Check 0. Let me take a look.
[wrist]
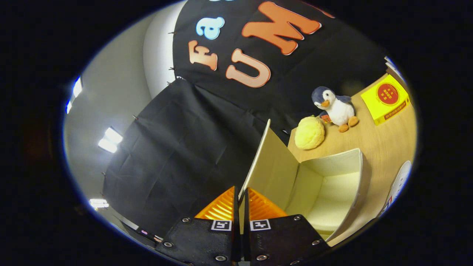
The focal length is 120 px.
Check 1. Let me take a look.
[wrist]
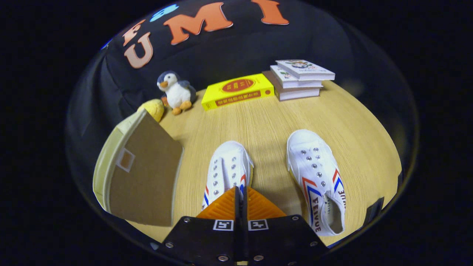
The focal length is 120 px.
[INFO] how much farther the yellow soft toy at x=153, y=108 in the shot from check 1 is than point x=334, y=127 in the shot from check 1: 190 millimetres
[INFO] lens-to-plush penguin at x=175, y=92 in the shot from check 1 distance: 423 millimetres
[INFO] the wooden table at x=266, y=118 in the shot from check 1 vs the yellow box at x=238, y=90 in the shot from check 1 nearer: the wooden table
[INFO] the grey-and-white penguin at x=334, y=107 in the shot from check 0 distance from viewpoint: 354 millimetres
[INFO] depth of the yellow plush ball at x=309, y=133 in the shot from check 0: 470 millimetres
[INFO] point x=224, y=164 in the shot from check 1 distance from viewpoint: 197 millimetres
